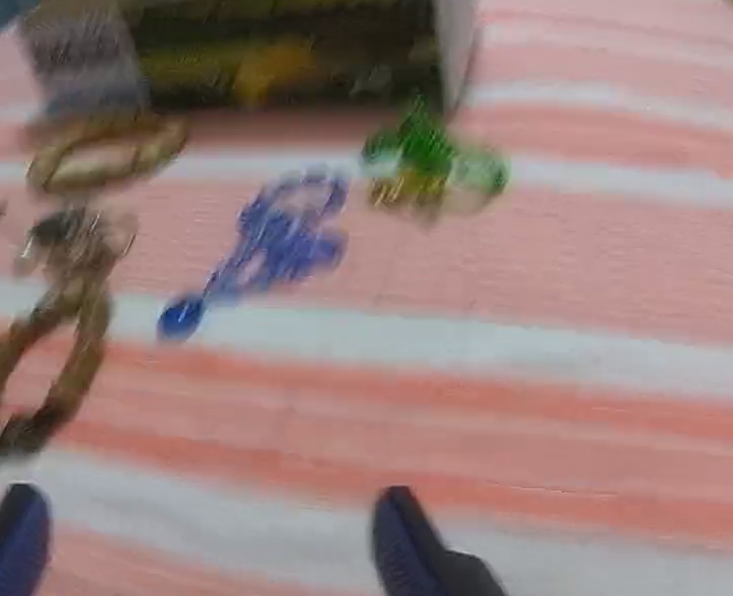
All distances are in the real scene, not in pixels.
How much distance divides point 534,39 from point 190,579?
40.5 centimetres

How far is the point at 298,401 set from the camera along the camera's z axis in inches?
7.79

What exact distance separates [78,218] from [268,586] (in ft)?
0.688

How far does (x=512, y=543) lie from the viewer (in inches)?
6.18

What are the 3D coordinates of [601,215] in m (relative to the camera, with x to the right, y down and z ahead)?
(0.105, -0.036, 0.258)

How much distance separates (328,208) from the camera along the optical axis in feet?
0.902

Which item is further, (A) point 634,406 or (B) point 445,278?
(B) point 445,278

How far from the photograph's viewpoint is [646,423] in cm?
18.1

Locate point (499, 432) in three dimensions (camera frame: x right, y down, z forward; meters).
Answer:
(0.042, 0.040, 0.184)

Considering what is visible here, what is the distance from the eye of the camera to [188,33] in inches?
12.81

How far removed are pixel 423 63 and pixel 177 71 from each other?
0.146 metres

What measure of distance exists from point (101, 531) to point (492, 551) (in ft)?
0.371

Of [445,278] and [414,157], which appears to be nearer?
[445,278]

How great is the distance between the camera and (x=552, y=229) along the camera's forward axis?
253 mm

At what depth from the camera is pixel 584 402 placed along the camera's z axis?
0.189 metres

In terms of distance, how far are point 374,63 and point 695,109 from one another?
0.642 feet

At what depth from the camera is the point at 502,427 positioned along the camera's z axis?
0.185m

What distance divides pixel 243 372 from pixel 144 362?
0.039m

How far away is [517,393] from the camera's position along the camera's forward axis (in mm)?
194

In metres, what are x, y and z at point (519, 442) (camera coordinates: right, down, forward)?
(0.047, 0.042, 0.181)

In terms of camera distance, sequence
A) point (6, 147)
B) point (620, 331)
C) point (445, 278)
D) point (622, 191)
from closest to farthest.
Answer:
point (620, 331)
point (445, 278)
point (622, 191)
point (6, 147)

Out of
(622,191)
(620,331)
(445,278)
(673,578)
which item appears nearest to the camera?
(673,578)

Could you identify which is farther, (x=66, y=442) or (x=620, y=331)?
(x=620, y=331)
